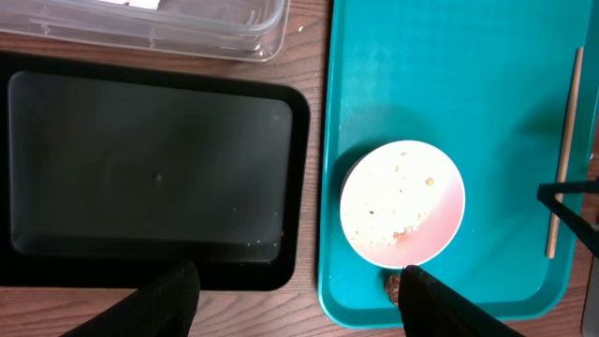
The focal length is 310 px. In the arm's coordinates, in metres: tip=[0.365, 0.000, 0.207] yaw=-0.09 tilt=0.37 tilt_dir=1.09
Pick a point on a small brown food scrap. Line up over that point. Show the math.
Small brown food scrap: at (391, 284)
Going straight down, the gripper lands at: (268, 178)
Gap right in the picture ≈ 0.130 m
Gap up in the picture ≈ -0.113 m
Picture right, in the arm's axes = (cos(yaw), sin(yaw)) = (cos(-0.09), sin(-0.09)) = (0.996, -0.090)
Picture up, in the arm's axes = (-sin(yaw), cos(yaw)) = (0.090, 0.996)
Move = gap right * picture right + gap up * picture up = 0.130 * (0.996, -0.090) + (-0.113) * (0.090, 0.996) = (0.119, -0.124) m
Goal = tip + move = (0.365, 0.000) + (0.119, -0.124) = (0.484, -0.124) m
Distance to move = sqrt(0.119^2 + (-0.124)^2) = 0.172 m
Lined up before moving (within 0.02 m)? 0.172 >= 0.02, so no
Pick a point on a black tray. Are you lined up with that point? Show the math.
Black tray: at (154, 157)
Going straight down, the gripper lands at: (268, 178)
Gap right in the picture ≈ -0.106 m
Gap up in the picture ≈ 0.020 m
Picture right, in the arm's axes = (cos(yaw), sin(yaw)) = (cos(-0.09), sin(-0.09)) = (0.996, -0.090)
Picture up, in the arm's axes = (-sin(yaw), cos(yaw)) = (0.090, 0.996)
Move = gap right * picture right + gap up * picture up = -0.106 * (0.996, -0.090) + 0.020 * (0.090, 0.996) = (-0.104, 0.029) m
Goal = tip + move = (0.365, 0.000) + (-0.104, 0.029) = (0.261, 0.029) m
Distance to move = sqrt((-0.104)^2 + 0.029^2) = 0.108 m
Lined up (within 0.02 m)? 0.108 >= 0.02, so no
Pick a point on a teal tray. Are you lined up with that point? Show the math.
Teal tray: at (450, 68)
Going straight down, the gripper lands at: (268, 178)
Gap right in the picture ≈ 0.188 m
Gap up in the picture ≈ 0.113 m
Picture right, in the arm's axes = (cos(yaw), sin(yaw)) = (cos(-0.09), sin(-0.09)) = (0.996, -0.090)
Picture up, in the arm's axes = (-sin(yaw), cos(yaw)) = (0.090, 0.996)
Move = gap right * picture right + gap up * picture up = 0.188 * (0.996, -0.090) + 0.113 * (0.090, 0.996) = (0.197, 0.096) m
Goal = tip + move = (0.365, 0.000) + (0.197, 0.096) = (0.562, 0.096) m
Distance to move = sqrt(0.197^2 + 0.096^2) = 0.219 m
Lined up (within 0.02 m)? 0.219 >= 0.02, so no
